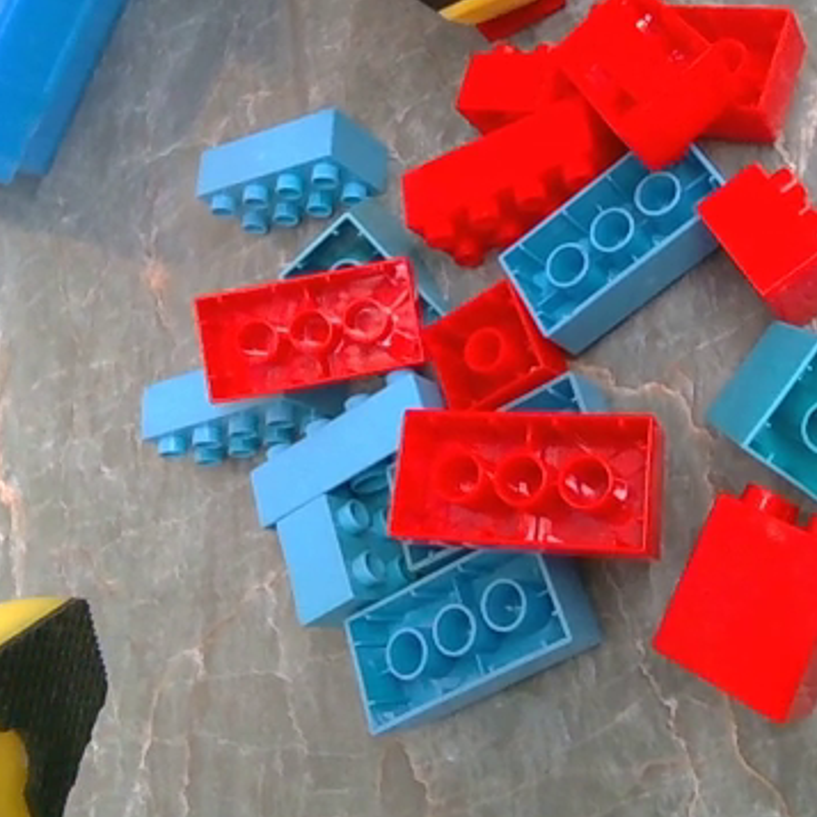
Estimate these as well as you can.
From the camera's spot, on which side of the light blue brick seen at (316, 163) should I tell someone to look for the light blue lego seen at (799, 408), right or left? Right.
Which direction, as seen by the camera, would carry the light blue brick seen at (316, 163) toward the light blue lego seen at (799, 408) rather than away from it: left or right? Right.
